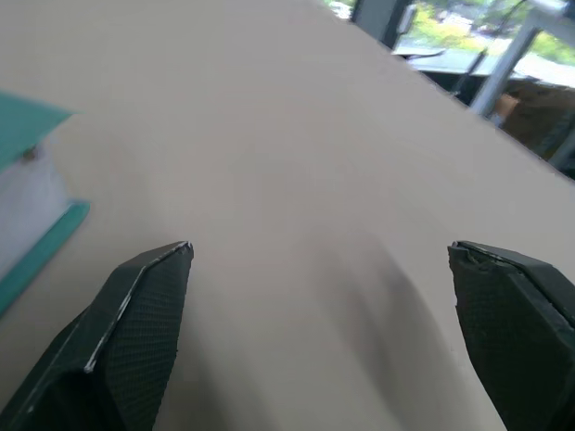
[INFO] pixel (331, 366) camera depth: 9.5 centimeters
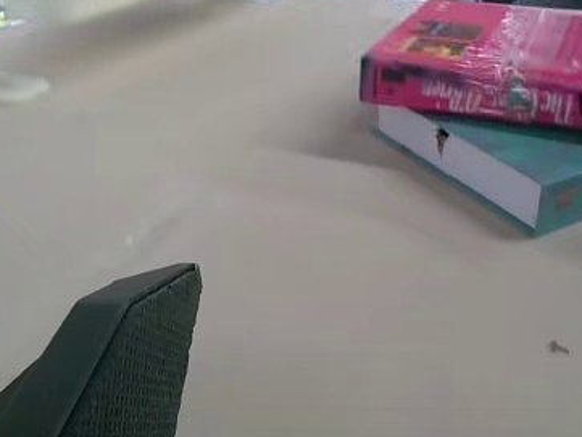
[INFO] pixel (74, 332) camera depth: 7.4 centimeters
